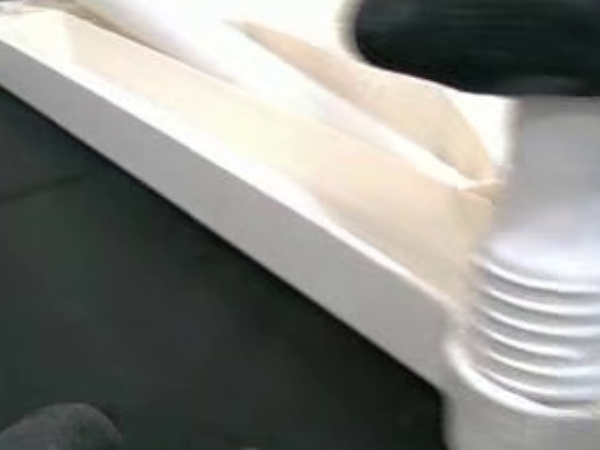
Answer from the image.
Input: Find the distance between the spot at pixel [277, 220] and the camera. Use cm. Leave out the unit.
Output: 29.4
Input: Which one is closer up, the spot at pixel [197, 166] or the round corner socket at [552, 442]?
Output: round corner socket at [552, 442]
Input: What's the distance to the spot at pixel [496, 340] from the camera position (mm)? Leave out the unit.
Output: 192
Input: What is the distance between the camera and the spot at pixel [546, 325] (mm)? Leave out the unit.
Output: 182
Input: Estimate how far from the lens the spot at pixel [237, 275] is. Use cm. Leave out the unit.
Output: 31.8
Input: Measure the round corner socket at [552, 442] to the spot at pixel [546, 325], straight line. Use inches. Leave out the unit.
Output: 1.3
